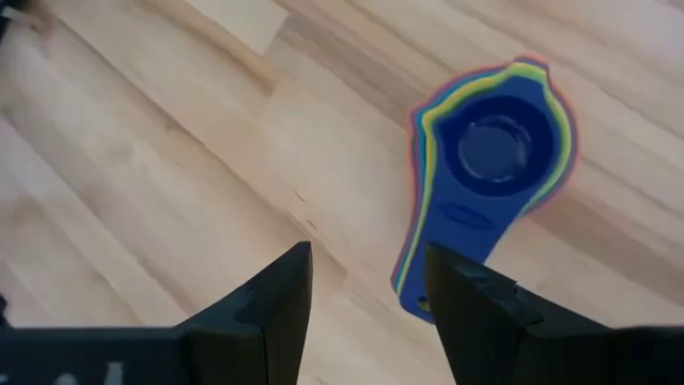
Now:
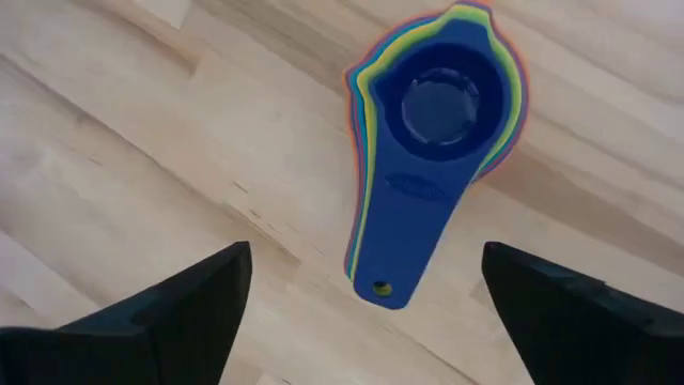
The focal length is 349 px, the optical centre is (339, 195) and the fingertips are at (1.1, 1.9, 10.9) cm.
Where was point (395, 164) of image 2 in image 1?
[449, 194]
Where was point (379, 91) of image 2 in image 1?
[442, 131]
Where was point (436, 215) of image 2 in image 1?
[482, 243]
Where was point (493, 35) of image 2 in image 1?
[548, 91]
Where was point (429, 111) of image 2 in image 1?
[483, 152]
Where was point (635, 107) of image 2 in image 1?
out of view
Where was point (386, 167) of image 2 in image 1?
[440, 197]
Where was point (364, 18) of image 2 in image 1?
[432, 62]
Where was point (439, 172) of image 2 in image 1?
[488, 206]
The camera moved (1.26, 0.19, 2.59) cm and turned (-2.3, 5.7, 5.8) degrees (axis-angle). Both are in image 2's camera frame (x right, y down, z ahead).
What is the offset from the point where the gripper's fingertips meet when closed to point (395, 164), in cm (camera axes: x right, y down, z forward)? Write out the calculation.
In image 1: (449, 194)
Lens distortion: small
With the camera's turn undone = (449, 194) rotated by (2.3, -5.7, -5.8) degrees = (411, 171)
Disparity in x = 411 - 395 = 16 px
Pixels from centre = 411 - 339 = 72 px
Depth = (focal length * move right - pixels from centre * move ahead) / disparity = (349 * 1.26 - 72 * 2.59) / 16 = (439.74 - 186.48) / 16 = 253.26 / 16 = 15.8 cm
Right of the camera = (x - centre x) * depth / focal length = (395 - 339) * 15.8 / 349 = 2.5 cm
Down from the camera = (y - centre y) * depth / focal length = (164 - 195) * 15.8 / 349 = -1.4 cm
From the fingertips = (right, down, depth) - fingertips = (2.5, -1.4, 15.8) - (1.1, 1.9, 10.9) = (1.4, -3.3, 4.9) cm
Between the fingers? no
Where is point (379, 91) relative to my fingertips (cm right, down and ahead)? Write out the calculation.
In image 1: (442, 131)
Lens distortion: small
With the camera's turn undone = (442, 131) rotated by (2.3, -5.7, -5.8) degrees = (398, 110)
Disparity in x = 398 - 379 = 19 px
Pixels from centre = 398 - 339 = 59 px
Depth = (focal length * move right - pixels from centre * move ahead) / disparity = (349 * 1.26 - 59 * 2.59) / 19 = (439.74 - 152.81) / 19 = 286.93 / 19 = 15.1 cm
Right of the camera = (x - centre x) * depth / focal length = (379 - 339) * 15.1 / 349 = 1.7 cm
Down from the camera = (y - centre y) * depth / focal length = (91 - 195) * 15.1 / 349 = -4.5 cm
From the fingertips = (right, down, depth) - fingertips = (1.7, -4.5, 15.1) - (1.1, 1.9, 10.9) = (0.6, -6.4, 4.2) cm
Between the fingers? no
